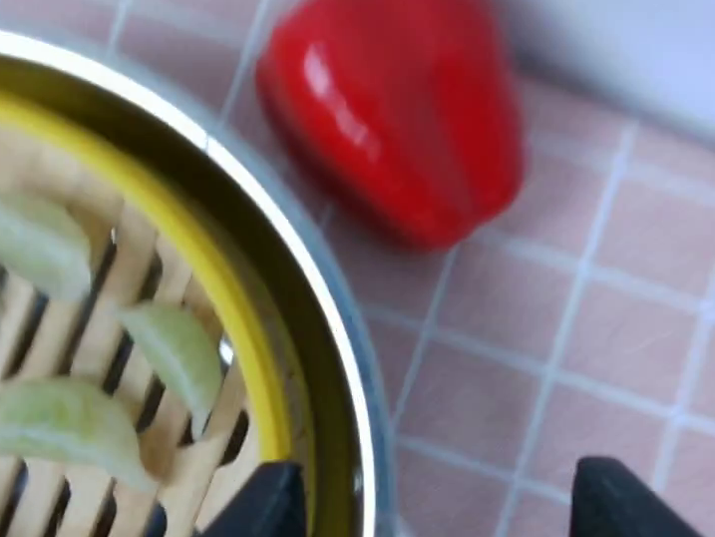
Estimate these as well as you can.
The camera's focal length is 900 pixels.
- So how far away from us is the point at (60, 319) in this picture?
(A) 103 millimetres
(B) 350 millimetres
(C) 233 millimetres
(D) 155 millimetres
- C
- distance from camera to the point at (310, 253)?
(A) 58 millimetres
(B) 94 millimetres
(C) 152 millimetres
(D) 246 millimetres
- D
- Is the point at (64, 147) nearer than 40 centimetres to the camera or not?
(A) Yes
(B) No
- A
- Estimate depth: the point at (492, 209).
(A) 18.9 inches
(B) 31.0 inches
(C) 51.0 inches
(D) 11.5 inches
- D
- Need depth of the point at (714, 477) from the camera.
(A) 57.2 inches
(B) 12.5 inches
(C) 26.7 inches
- B
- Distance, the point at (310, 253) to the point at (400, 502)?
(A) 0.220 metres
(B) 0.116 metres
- B
